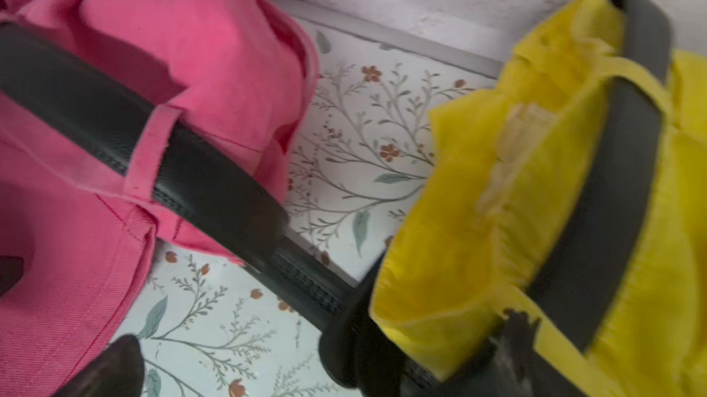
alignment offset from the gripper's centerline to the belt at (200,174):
Left by 2.3 inches, up by 0.1 inches
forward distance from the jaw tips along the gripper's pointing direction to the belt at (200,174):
3.4 inches
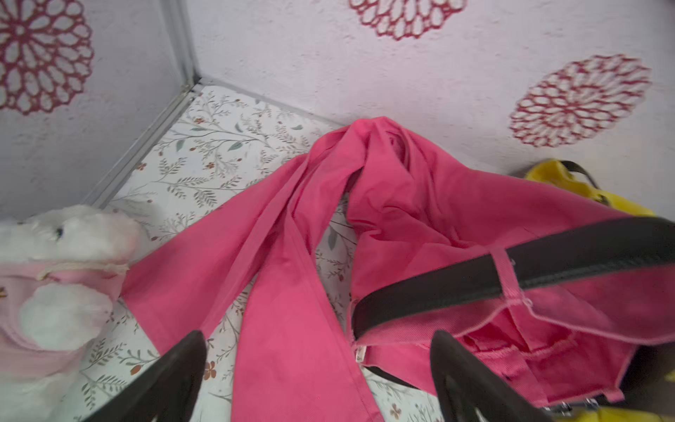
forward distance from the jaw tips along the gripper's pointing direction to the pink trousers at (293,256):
7.5 inches
